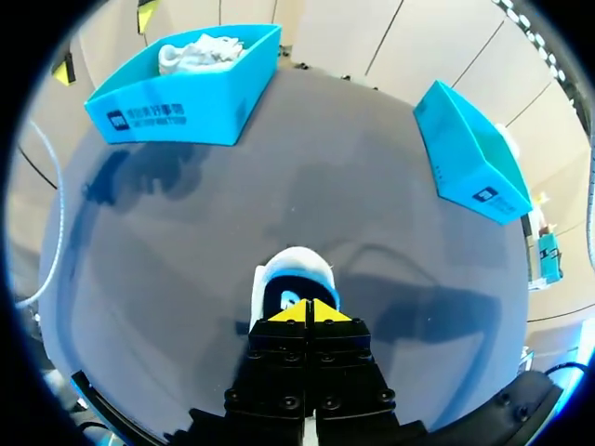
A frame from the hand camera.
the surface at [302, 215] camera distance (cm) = 27
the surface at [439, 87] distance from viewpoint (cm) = 31
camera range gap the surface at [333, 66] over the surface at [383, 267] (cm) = 127
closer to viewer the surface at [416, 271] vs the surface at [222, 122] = surface at [222, 122]
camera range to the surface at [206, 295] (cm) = 21
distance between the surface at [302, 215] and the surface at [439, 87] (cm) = 47
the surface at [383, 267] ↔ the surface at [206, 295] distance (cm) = 25
